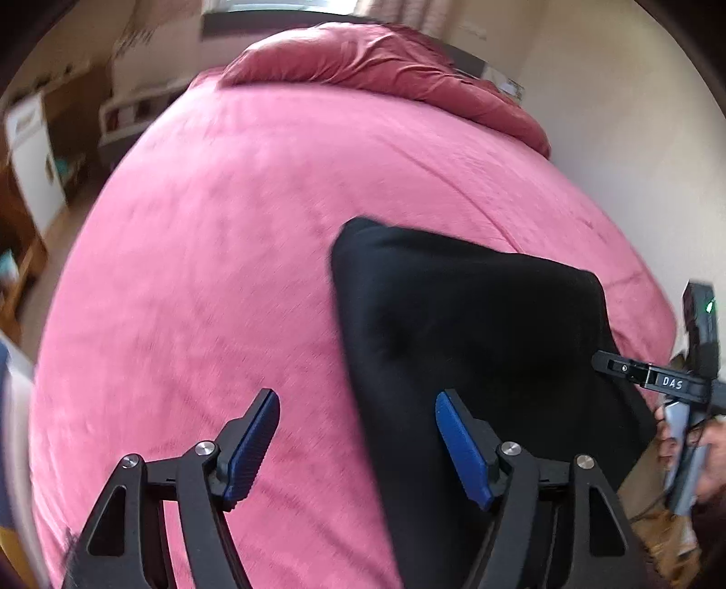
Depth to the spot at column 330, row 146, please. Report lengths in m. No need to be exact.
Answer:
About 0.42 m.
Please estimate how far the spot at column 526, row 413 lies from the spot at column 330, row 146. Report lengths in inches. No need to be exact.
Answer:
About 19 in apart.
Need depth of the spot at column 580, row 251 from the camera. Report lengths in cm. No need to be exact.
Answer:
Close to 48 cm.
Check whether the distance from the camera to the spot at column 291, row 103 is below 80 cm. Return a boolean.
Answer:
True
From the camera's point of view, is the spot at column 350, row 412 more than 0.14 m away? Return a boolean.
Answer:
True
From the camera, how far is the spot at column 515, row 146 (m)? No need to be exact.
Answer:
Somewhere near 0.96 m.
